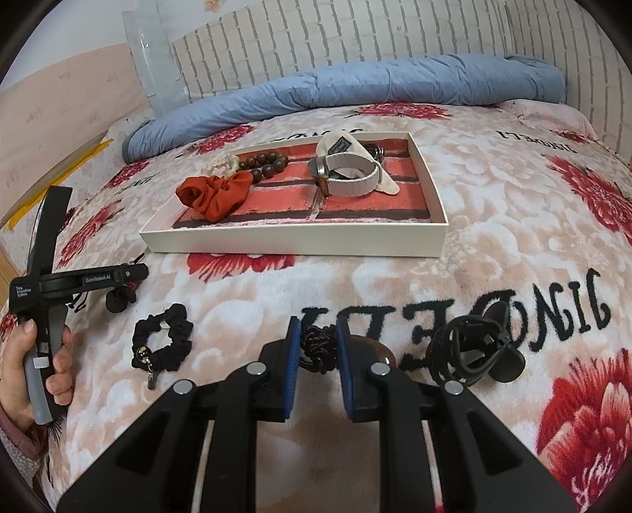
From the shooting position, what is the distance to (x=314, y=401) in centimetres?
12.0

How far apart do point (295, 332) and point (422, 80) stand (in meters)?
0.837

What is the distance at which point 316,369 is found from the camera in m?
0.113

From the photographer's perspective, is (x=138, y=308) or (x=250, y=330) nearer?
(x=250, y=330)

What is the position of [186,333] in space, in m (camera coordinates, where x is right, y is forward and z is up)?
(-0.098, 0.158, -0.056)

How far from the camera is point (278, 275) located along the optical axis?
0.198 metres

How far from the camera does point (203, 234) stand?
0.215 meters

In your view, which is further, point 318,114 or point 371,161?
point 318,114

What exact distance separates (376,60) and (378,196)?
108.4 cm

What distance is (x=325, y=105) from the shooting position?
2.280 ft

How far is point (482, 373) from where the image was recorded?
8.0 centimetres

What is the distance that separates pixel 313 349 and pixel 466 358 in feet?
0.296

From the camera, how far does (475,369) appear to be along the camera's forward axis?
81 millimetres

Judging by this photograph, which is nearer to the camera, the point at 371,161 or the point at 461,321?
the point at 461,321

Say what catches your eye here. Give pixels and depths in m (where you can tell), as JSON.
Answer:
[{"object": "cream scrunchie", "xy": [220, 164], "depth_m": 0.341}, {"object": "floral plush blanket", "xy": [494, 245], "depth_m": 0.167}, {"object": "watch", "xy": [348, 173], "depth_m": 0.279}, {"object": "black scrunchie", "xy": [164, 343]}, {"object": "rolled blue quilt", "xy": [355, 83], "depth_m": 0.633}, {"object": "white brick wall", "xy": [355, 34]}]

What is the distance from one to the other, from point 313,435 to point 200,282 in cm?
16.6

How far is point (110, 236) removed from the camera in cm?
34.9

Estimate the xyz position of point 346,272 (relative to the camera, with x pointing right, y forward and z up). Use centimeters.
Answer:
(2.3, 18.9, -1.0)
